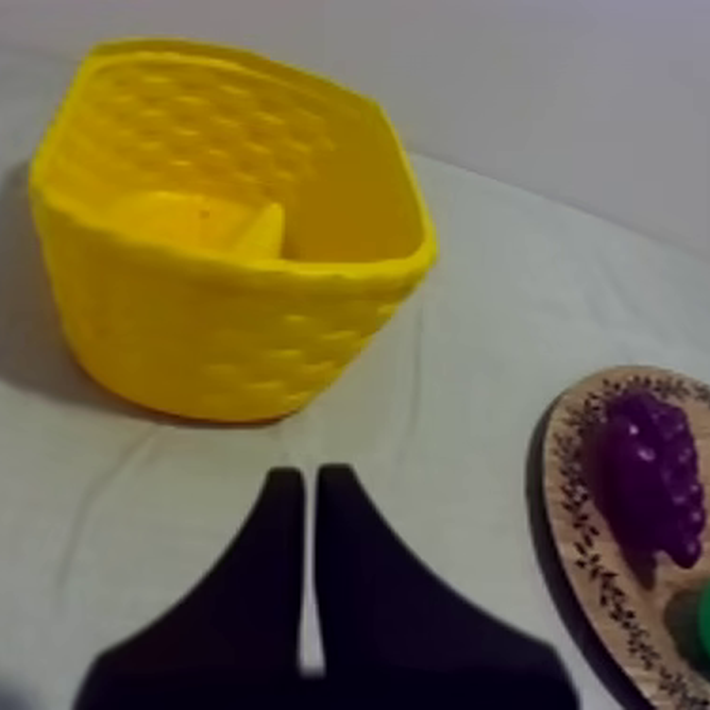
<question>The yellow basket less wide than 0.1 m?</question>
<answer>no</answer>
